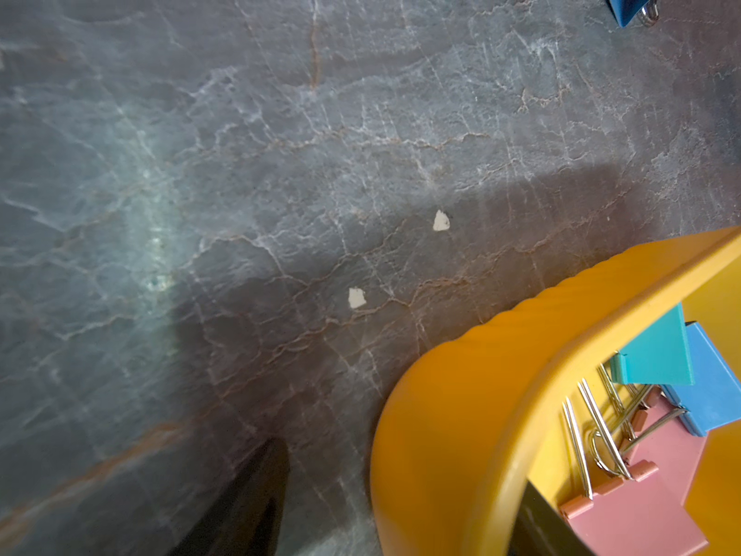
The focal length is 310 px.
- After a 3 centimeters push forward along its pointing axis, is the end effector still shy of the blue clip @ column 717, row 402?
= Yes.
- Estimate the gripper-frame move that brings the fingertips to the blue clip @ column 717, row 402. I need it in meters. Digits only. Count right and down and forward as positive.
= (+0.182, +0.045, +0.058)
